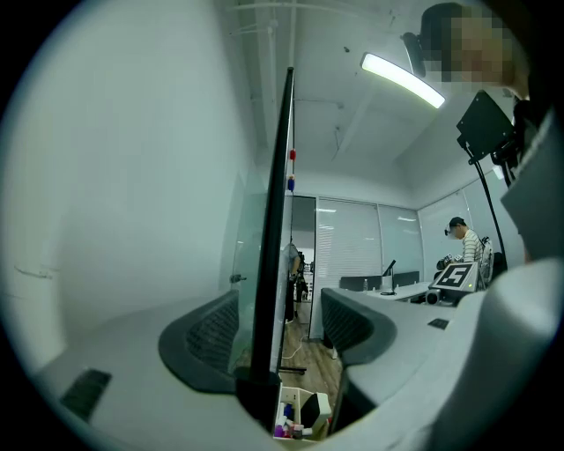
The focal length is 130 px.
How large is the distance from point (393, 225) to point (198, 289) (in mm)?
3041

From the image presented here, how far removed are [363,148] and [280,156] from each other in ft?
10.674

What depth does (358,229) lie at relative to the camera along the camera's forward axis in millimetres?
2069

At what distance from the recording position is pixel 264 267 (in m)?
0.106

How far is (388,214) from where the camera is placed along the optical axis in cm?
213.7

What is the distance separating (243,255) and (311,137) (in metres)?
2.484

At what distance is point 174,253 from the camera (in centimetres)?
61.1

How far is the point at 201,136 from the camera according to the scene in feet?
2.381

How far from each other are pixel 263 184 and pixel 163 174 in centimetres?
152.6

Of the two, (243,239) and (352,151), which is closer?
(243,239)

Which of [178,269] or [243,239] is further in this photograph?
[243,239]

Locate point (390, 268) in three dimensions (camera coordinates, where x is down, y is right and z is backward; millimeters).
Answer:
(621, 1561, -1529)

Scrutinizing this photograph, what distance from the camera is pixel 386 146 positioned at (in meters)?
2.171

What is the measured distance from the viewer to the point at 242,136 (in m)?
1.480

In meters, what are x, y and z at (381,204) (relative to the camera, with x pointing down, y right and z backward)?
(-0.382, 1.907, -2.177)

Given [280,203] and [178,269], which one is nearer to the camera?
[280,203]

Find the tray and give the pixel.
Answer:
(300, 414)

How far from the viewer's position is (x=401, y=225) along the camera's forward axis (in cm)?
209.2
